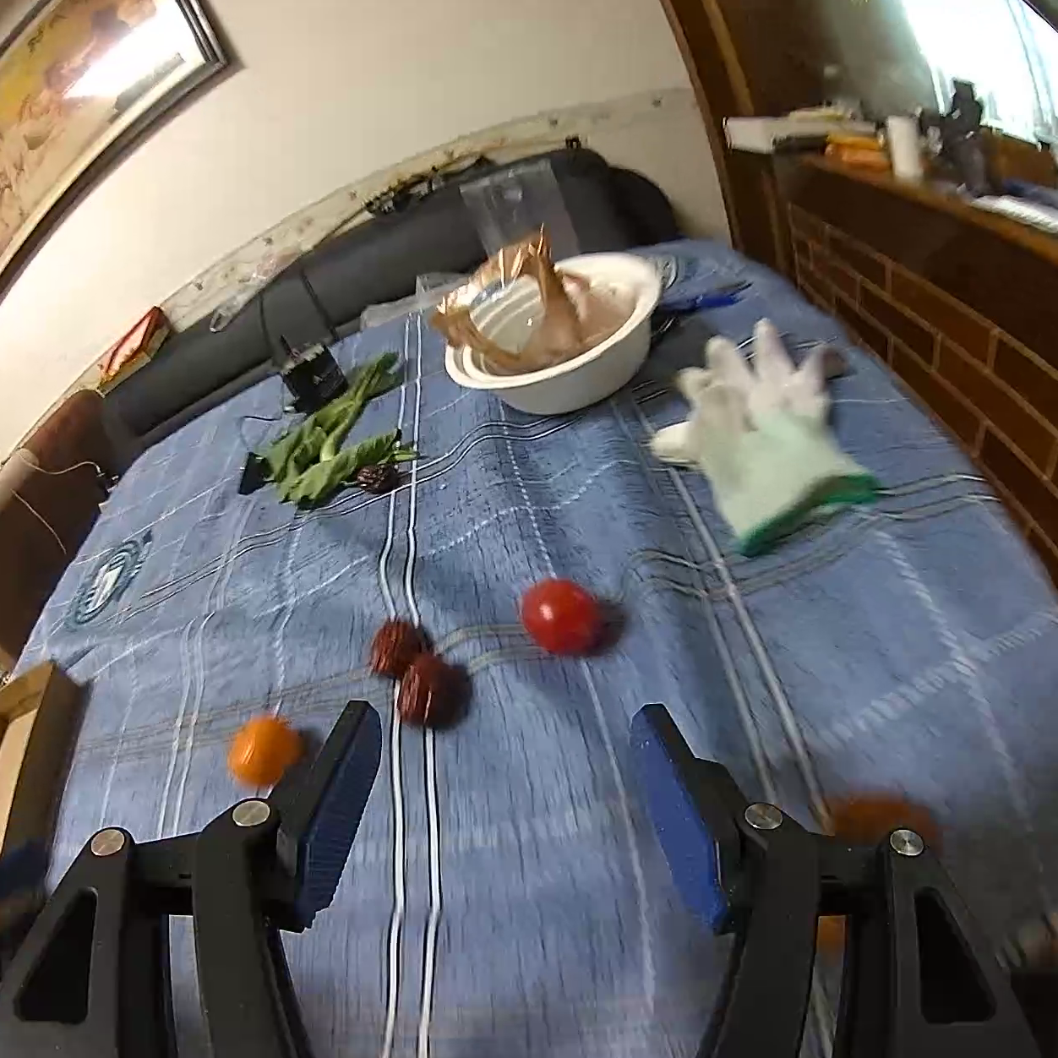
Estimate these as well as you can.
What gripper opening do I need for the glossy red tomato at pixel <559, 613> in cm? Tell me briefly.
The glossy red tomato at pixel <559, 613> is approximately 3.1 centimeters in width.

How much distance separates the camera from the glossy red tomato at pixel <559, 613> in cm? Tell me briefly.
The range from the camera to the glossy red tomato at pixel <559, 613> is 19.2 centimeters.

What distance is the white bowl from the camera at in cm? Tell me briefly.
In camera coordinates, the white bowl has a depth of 28.4 centimeters.

